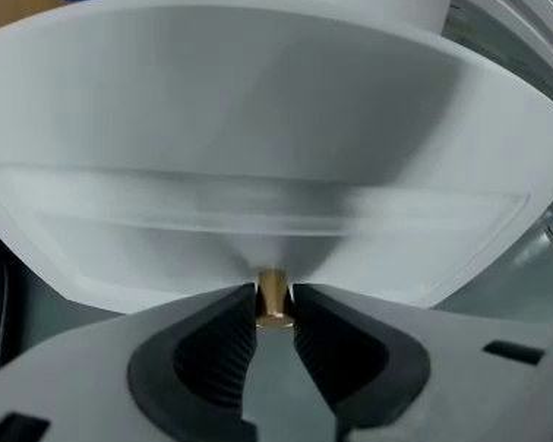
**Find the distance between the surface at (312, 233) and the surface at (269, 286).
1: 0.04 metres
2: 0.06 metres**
1

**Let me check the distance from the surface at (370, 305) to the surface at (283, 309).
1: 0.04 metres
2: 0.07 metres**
1

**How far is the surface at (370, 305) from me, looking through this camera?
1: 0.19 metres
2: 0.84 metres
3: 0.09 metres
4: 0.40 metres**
3

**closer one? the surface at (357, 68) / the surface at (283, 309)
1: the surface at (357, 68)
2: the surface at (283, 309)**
1

